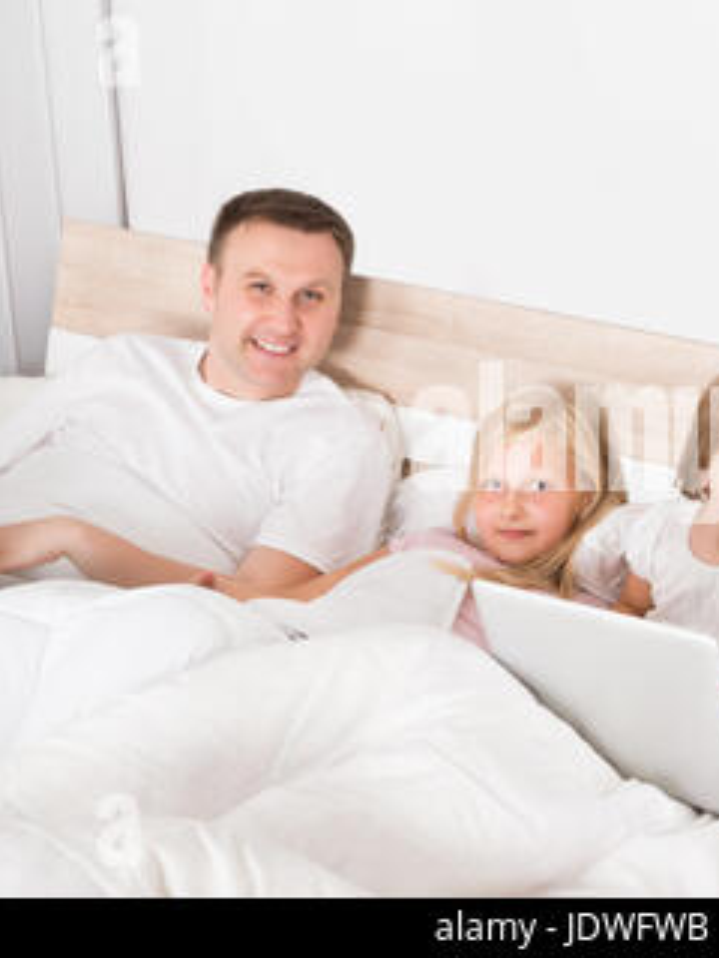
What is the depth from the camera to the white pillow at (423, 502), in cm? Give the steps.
Edge pixels: (392, 502), (459, 502)
Actual span across the line of sight ≈ 9.4 cm
Apparent span = 459 - 392 = 67 px
Focal length ≈ 1450 px
Depth = focal length × actual span / apparent span = 1450 × 9.4 / 67 = 203.4 cm
